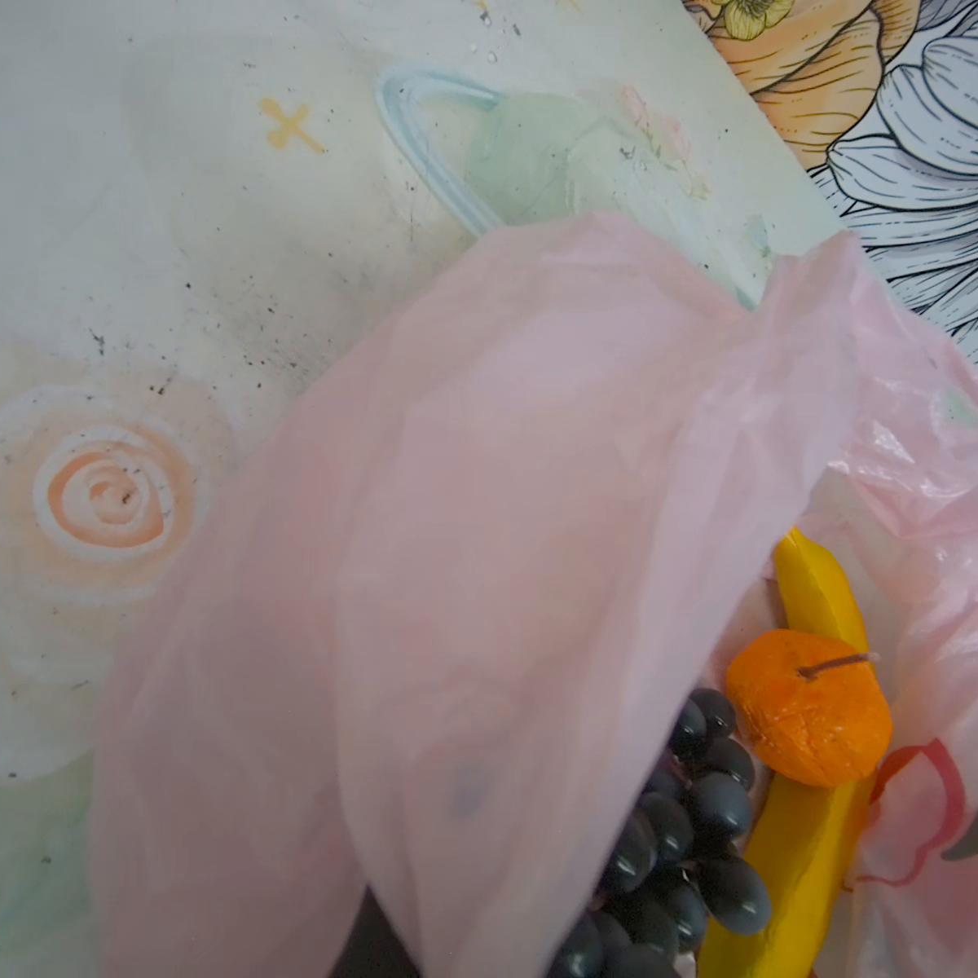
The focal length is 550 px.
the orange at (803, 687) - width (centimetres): 5
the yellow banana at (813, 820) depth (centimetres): 21
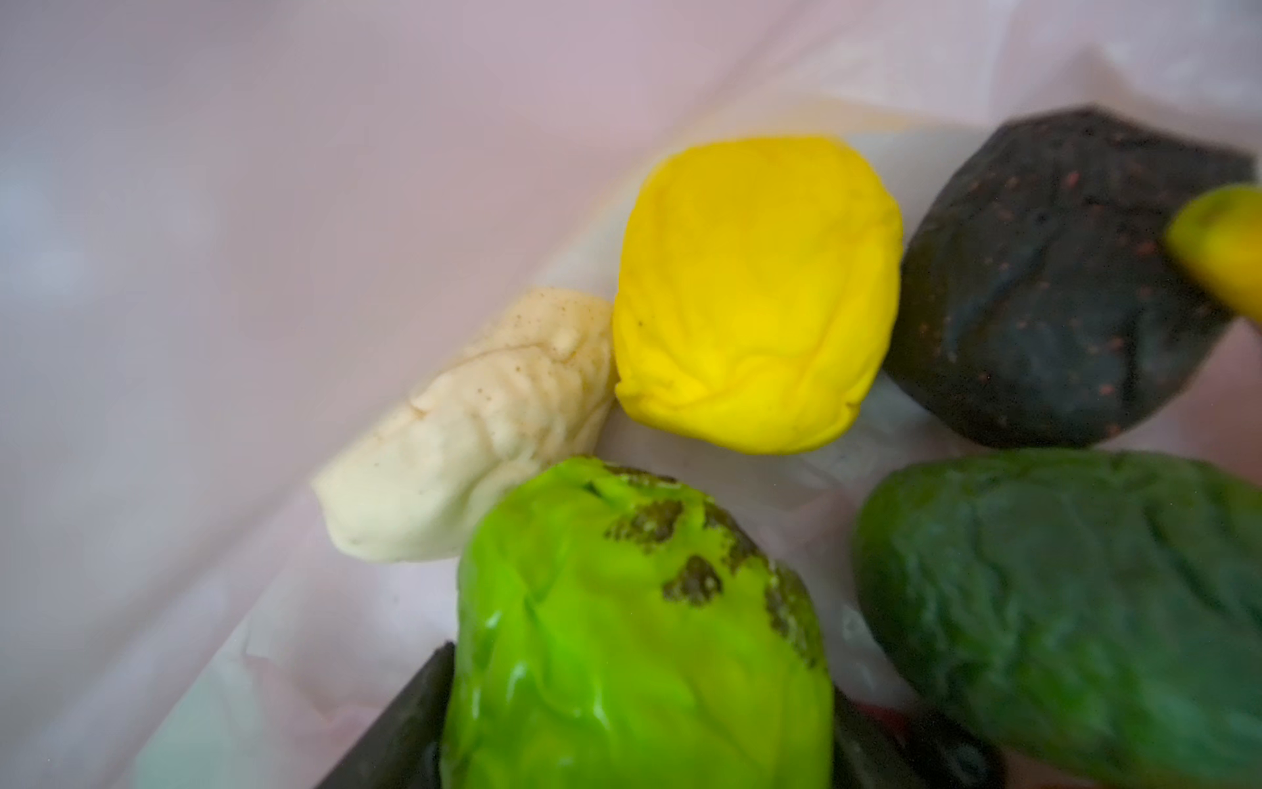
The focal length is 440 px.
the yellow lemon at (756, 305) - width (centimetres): 5
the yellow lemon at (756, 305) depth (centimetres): 8
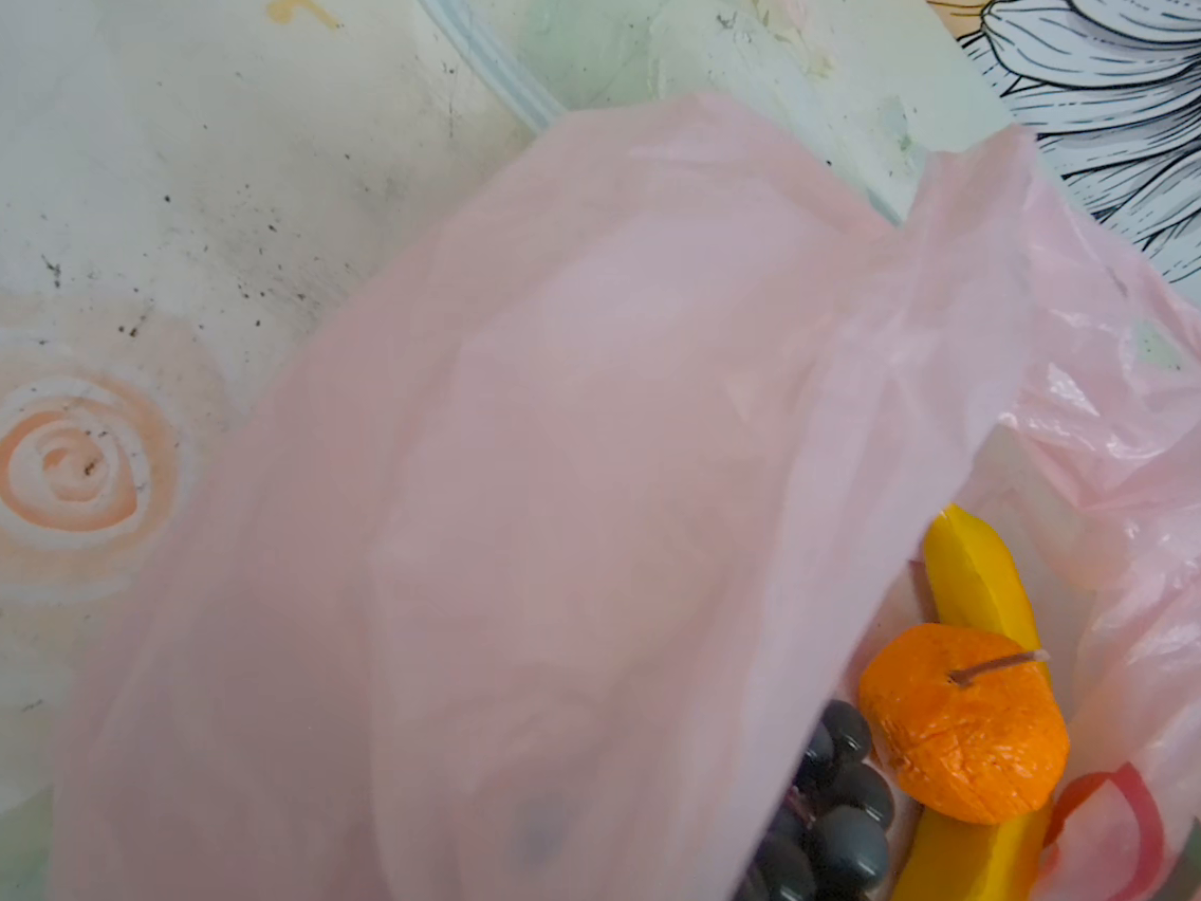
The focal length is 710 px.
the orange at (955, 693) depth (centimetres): 22
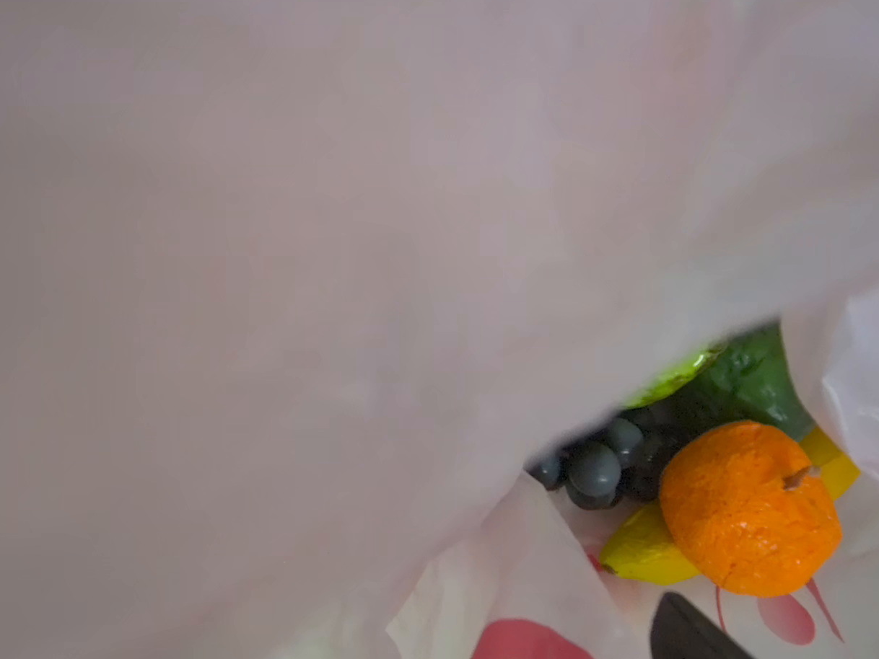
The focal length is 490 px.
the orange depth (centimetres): 16
